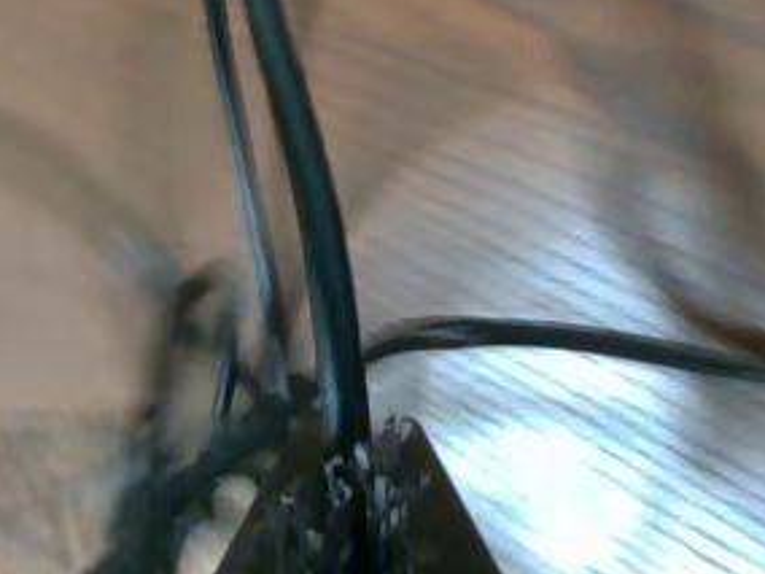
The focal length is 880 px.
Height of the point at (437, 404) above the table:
0.0 centimetres.
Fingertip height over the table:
8.7 centimetres.
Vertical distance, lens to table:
16.0 centimetres.
